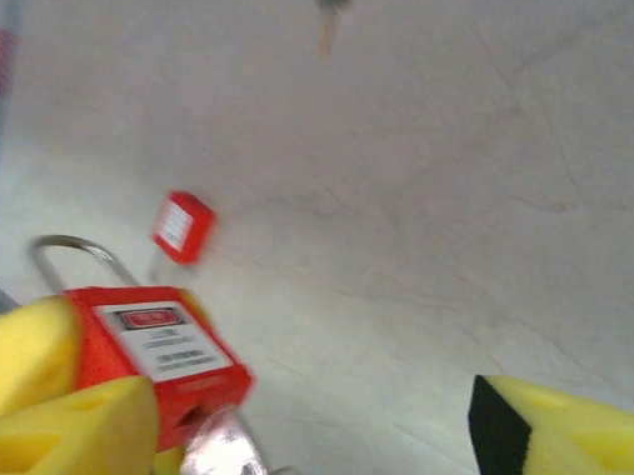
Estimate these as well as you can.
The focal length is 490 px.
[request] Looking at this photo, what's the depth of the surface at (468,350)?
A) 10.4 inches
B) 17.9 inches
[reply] A
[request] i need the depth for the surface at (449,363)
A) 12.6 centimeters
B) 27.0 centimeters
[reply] B
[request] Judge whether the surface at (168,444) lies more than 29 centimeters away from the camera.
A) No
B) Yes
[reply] A
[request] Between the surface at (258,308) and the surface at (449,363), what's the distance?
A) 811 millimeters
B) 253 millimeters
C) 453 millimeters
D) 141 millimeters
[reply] D
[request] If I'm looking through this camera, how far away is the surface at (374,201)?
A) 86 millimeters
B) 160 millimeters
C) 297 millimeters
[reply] C
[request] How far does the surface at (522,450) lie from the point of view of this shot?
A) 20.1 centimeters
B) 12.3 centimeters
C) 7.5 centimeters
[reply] C
